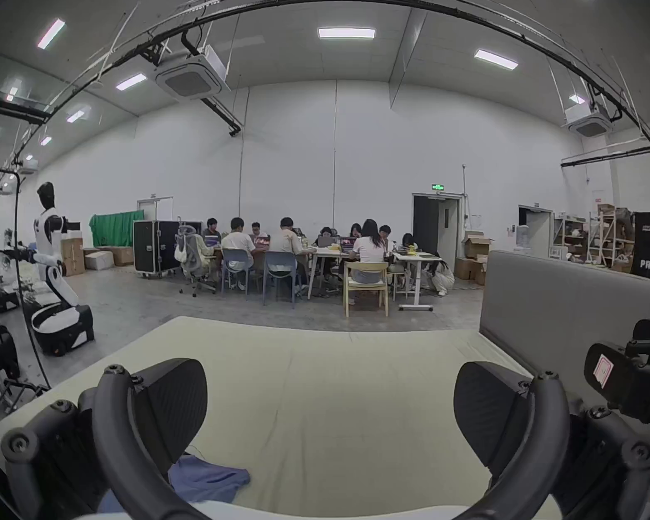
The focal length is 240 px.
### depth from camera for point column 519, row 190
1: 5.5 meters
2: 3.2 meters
1

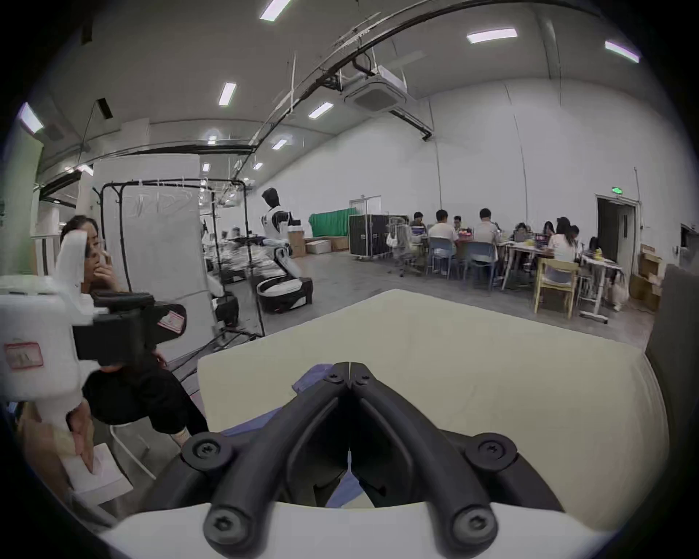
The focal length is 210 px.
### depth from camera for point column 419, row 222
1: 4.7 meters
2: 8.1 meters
1

